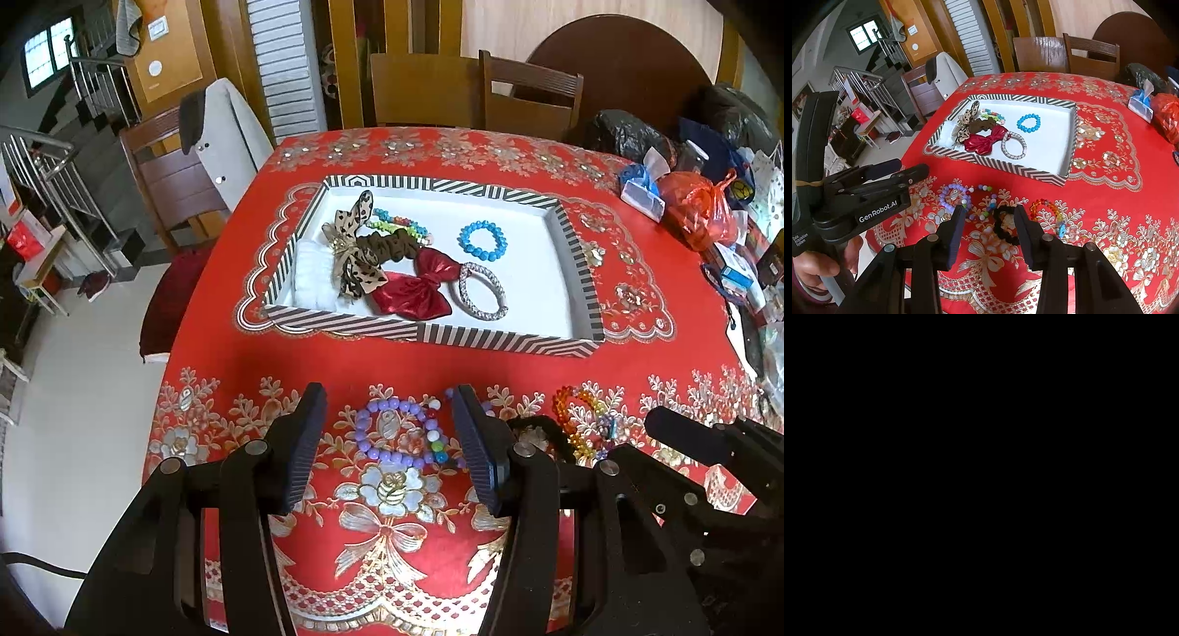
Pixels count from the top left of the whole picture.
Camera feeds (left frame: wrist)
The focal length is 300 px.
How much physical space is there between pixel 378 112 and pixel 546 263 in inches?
34.09

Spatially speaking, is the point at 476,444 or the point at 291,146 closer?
the point at 476,444

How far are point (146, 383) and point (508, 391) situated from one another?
1.480 m

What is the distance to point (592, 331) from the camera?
250 mm

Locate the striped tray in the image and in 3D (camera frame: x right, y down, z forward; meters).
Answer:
[442,338], at (0.047, 0.016, 0.263)

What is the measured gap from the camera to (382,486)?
211mm

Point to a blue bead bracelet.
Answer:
(483, 240)

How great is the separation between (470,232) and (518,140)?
0.393 metres

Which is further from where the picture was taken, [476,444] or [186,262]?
[186,262]

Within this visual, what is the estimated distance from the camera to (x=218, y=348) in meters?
0.282

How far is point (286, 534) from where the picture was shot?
18.7 cm

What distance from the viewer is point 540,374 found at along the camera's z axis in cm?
25.7

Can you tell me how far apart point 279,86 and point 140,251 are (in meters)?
1.580

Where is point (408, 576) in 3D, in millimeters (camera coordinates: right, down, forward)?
(16, 197, 169)

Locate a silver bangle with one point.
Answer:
(483, 291)

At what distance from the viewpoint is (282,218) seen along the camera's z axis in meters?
0.393

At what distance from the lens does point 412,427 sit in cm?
23.7

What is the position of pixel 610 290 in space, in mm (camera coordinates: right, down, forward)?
(284, -39, 310)

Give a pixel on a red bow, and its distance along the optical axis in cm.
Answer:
[416, 294], 28.2 cm

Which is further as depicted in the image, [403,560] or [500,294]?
[500,294]

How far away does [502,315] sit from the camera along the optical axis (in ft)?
0.934

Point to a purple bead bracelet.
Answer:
(387, 434)
